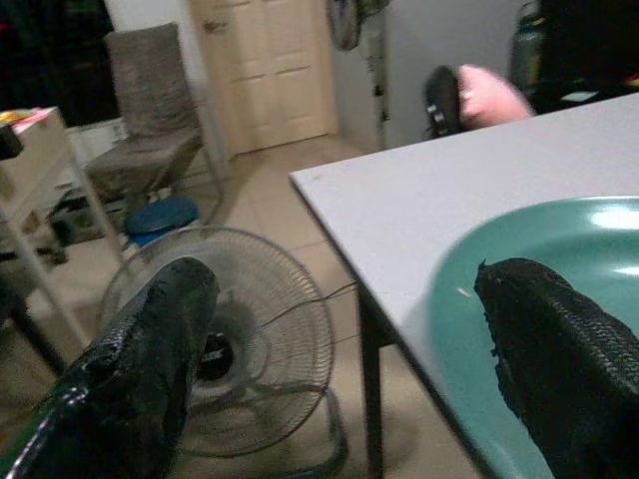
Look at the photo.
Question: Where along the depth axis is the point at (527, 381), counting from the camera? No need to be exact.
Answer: 0.08m

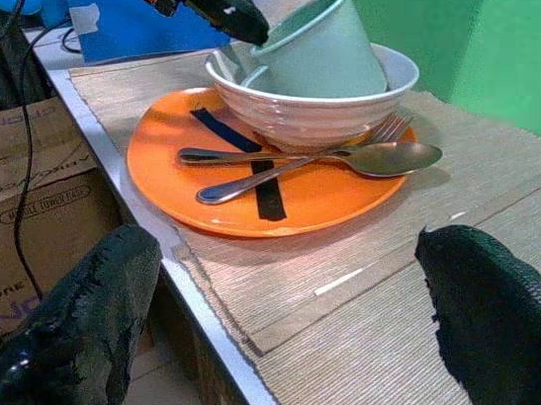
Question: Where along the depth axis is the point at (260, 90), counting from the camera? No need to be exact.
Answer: 0.29m

